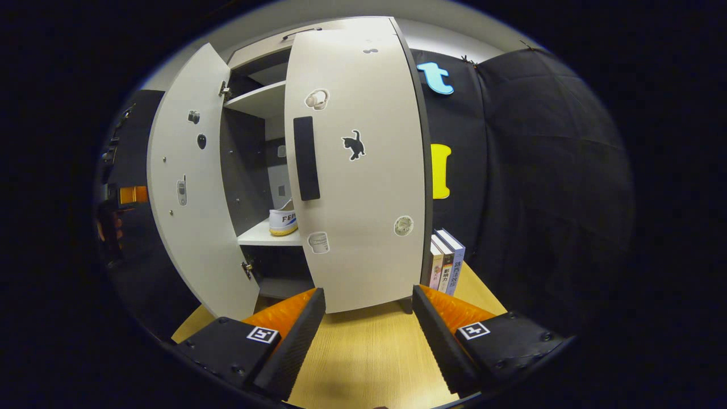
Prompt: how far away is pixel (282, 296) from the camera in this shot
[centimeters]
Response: Approximately 43.2 centimeters.

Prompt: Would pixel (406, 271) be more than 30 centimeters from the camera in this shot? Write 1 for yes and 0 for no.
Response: 1

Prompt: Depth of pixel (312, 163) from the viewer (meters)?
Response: Depth: 0.276 meters.

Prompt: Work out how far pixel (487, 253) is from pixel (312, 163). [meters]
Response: 1.092 meters

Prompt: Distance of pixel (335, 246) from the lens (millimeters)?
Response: Close to 347 millimeters.

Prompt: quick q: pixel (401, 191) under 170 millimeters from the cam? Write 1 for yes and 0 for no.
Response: 0

